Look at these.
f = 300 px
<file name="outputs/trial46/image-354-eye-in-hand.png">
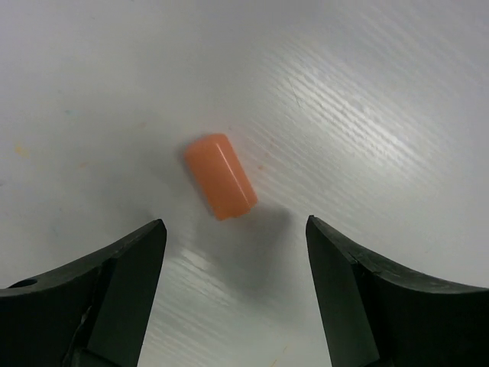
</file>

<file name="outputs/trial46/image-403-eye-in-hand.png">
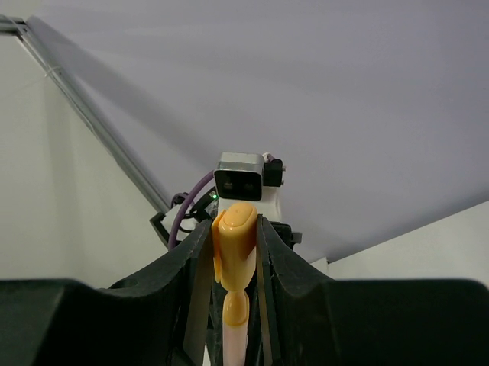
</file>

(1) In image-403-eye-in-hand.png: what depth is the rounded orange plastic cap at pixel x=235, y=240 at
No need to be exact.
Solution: The depth is 5 in.
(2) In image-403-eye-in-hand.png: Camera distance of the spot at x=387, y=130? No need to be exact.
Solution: Its depth is about 25 in.
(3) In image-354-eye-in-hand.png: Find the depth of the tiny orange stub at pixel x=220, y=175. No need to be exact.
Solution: 6 in, roughly.
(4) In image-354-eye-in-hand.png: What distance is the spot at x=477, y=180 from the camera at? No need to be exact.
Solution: 7 in from the camera.
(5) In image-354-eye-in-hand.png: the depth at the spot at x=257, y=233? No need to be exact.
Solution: Estimated at 7 in.
